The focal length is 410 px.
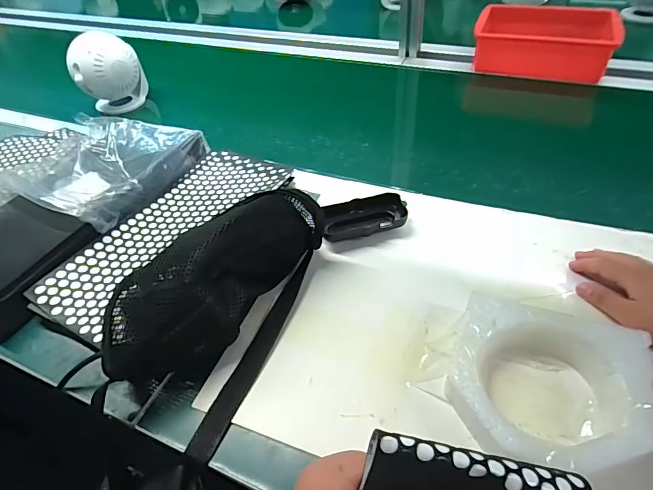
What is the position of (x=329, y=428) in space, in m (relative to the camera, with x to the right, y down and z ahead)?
(0.002, 0.155, 0.352)

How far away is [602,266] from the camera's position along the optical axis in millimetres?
412

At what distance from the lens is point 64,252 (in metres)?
0.48

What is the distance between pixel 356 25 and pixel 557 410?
1.58 m

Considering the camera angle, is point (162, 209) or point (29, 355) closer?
point (29, 355)

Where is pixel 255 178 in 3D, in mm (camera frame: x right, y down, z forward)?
(-102, -95, 591)

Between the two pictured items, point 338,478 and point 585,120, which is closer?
point 338,478

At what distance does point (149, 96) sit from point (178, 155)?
37.0 cm

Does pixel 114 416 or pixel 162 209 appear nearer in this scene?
pixel 114 416

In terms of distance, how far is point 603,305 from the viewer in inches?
15.63

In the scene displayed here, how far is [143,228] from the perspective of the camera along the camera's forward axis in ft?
1.73

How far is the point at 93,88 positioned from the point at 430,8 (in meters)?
1.14

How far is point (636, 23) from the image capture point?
1.01 m

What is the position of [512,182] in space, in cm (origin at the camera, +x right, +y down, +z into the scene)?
(25.4, -8.5, 56.4)

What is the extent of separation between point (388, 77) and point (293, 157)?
1.283 ft

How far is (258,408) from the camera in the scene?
1.212 feet

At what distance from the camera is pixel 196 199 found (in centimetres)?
56.7

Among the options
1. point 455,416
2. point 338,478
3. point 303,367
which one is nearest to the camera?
point 338,478

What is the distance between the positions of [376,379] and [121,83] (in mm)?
716

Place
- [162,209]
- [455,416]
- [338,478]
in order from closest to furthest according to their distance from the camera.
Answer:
[338,478] → [455,416] → [162,209]

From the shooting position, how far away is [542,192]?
0.55m

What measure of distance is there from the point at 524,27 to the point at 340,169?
1.793 feet

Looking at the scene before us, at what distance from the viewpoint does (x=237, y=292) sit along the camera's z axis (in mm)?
398
